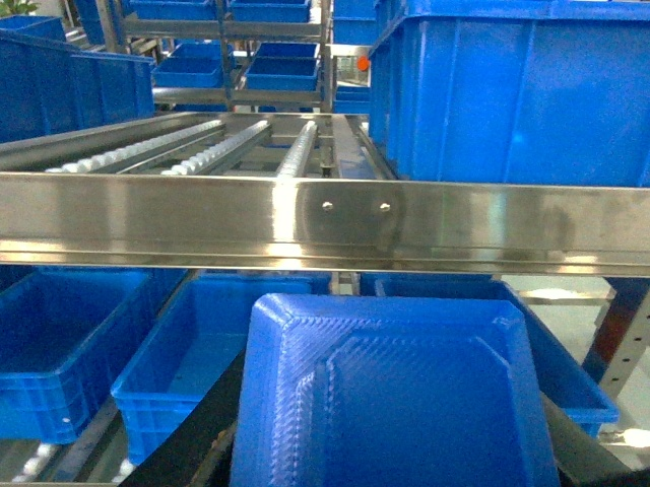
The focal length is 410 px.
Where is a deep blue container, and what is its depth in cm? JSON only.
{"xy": [355, 388], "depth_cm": 6.2}
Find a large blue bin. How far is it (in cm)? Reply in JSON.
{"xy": [506, 91], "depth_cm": 37.0}
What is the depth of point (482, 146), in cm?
39.1
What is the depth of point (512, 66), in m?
0.361
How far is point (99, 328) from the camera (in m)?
0.836
